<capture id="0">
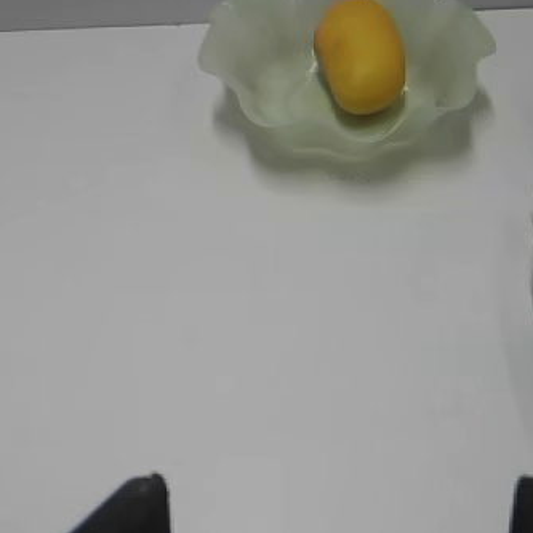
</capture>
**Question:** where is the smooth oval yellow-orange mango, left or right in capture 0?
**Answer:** right

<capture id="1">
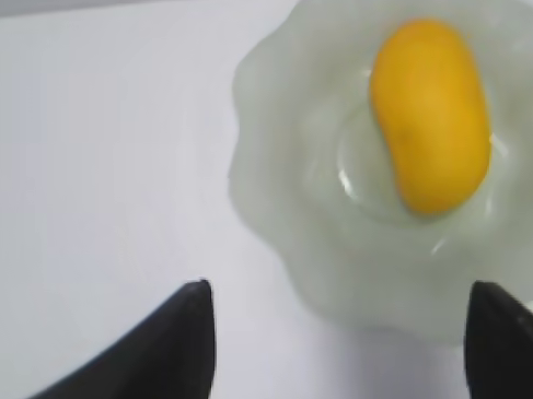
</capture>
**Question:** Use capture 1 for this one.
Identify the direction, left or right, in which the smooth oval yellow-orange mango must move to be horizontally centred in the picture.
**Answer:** left

